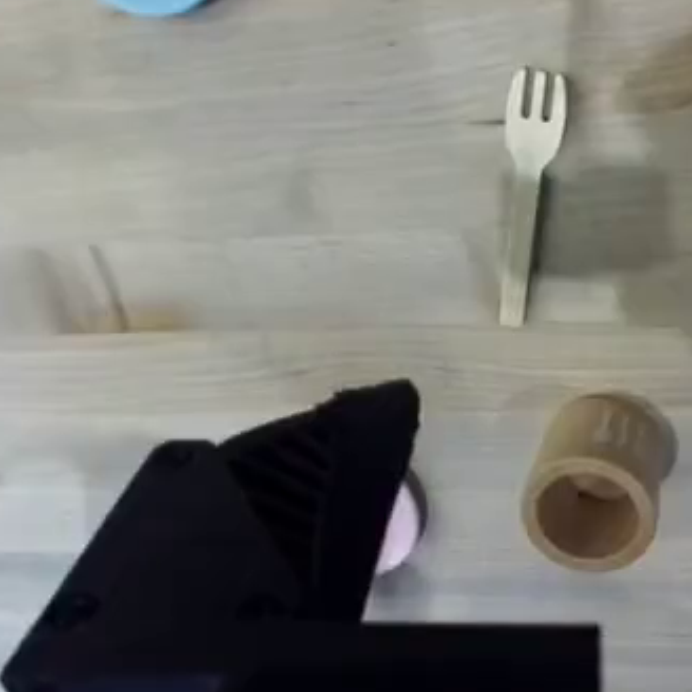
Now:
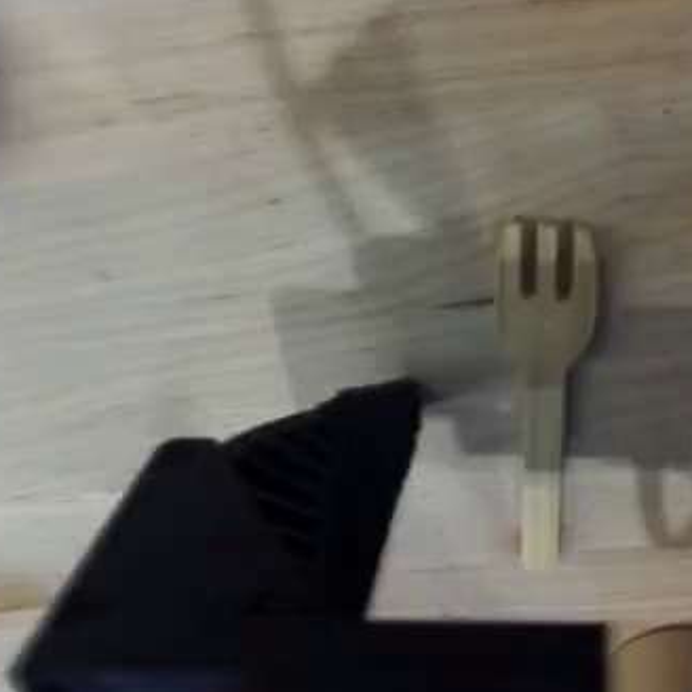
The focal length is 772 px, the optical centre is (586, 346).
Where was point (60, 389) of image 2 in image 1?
[238, 157]
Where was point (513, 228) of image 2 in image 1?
[522, 72]
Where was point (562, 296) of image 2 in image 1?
[544, 122]
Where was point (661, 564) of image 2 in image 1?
[590, 342]
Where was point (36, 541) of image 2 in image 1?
[189, 273]
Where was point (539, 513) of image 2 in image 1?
[513, 283]
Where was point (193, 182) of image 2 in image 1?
[349, 28]
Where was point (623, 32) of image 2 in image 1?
out of view
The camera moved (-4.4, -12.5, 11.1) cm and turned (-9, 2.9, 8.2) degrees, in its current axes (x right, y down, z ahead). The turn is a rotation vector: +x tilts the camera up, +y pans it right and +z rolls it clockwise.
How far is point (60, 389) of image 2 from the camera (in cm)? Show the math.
Same point in image 1: (238, 157)
Lens distortion: small
Corrected for the turn = (238, 157) rotated by (9, -2.9, -8.2) degrees = (137, 76)
Parallax in y = 76 - 389 = -313 px
Pixels from centre = 76 - 346 = -270 px
Depth = (focal length · move down - pixels from centre · move ahead) / parallax = (772 · (-12.5) - (-270) · 11.1) / (-313) = (-9650 - (-2997)) / (-313) = -6653 / (-313) = 21.3 cm
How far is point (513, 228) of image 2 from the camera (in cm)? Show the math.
Same point in image 1: (522, 72)
Lens distortion: small
Corrected for the turn = (522, 72) rotated by (9, -2.9, -8.2) degrees = (426, -60)
Parallax in y = -60 - 228 = -288 px
Pixels from centre = -60 - 346 = -406 px
Depth = (focal length · move down - pixels from centre · move ahead) / parallax = (772 · (-12.5) - (-406) · 11.1) / (-288) = (-9650 - (-4506.6)) / (-288) = -5143.4 / (-288) = 17.9 cm
